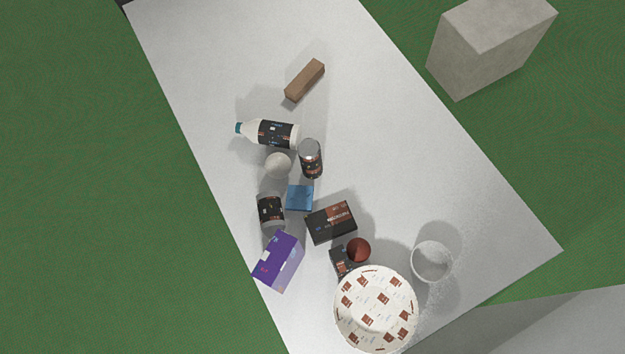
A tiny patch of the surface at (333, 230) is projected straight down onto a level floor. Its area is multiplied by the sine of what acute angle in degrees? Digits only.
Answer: 90
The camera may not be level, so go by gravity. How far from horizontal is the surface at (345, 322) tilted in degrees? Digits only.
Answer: 45
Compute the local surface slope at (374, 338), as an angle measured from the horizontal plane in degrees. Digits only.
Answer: 41
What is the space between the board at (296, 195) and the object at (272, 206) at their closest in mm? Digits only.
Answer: 8
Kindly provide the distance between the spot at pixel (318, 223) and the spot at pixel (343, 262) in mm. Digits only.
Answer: 136
